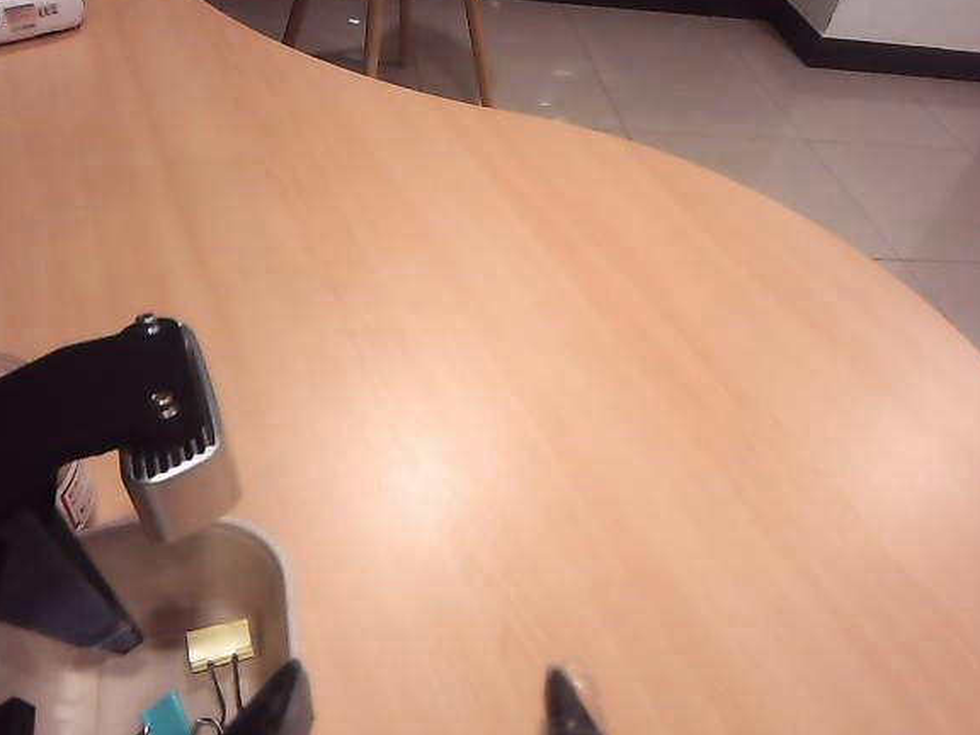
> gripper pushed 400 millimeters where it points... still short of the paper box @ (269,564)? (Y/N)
N
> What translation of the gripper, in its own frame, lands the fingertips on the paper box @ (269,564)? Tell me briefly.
Move 9.1 centimeters left, 15.9 centimeters down and 17.8 centimeters forward.
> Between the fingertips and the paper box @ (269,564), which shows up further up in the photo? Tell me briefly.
In the photo, the paper box @ (269,564) appears further up.
